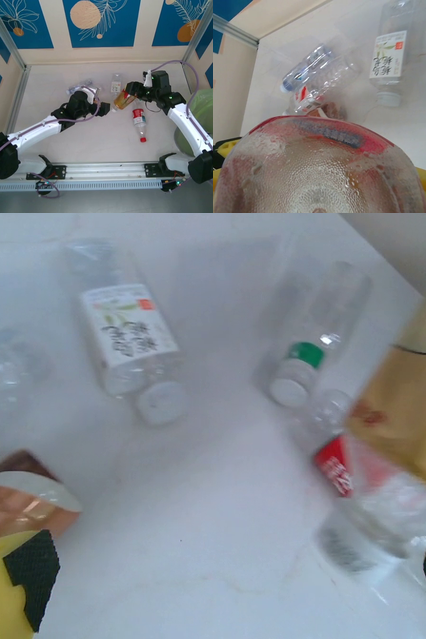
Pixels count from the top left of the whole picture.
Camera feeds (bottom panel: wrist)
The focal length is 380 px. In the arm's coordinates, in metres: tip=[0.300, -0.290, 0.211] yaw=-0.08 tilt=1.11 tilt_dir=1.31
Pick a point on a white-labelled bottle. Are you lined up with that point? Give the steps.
White-labelled bottle: pixel (126, 335)
Going straight down, the gripper lands at: (143, 629)
Gap right in the picture: about -0.047 m
Gap up in the picture: about 0.204 m
Picture right, in the arm's axes = (cos(yaw), sin(yaw)) = (cos(-0.08), sin(-0.08)) = (0.997, -0.080)
Picture up, in the arm's axes = (-sin(yaw), cos(yaw)) = (0.080, 0.997)
Move = gap right * picture right + gap up * picture up = -0.047 * (0.997, -0.080) + 0.204 * (0.080, 0.997) = (-0.031, 0.207) m
Target = tip + move = (0.300, -0.290) + (-0.031, 0.207) = (0.269, -0.083) m
Distance to move = sqrt((-0.031)^2 + 0.207^2) = 0.209 m
Lined up (within 0.02 m)? 0.209 >= 0.02, so no
